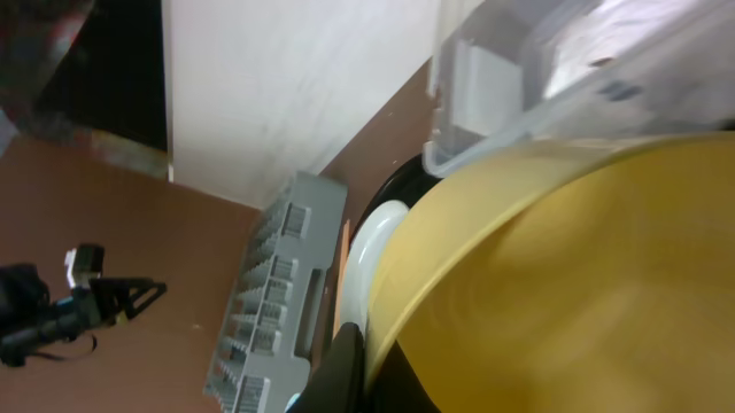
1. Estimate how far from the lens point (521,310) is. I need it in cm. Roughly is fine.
14
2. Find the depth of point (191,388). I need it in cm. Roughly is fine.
105
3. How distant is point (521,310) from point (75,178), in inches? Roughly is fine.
51
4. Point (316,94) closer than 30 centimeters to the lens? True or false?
false
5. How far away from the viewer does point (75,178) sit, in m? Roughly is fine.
1.07
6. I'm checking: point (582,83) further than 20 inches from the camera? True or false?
false
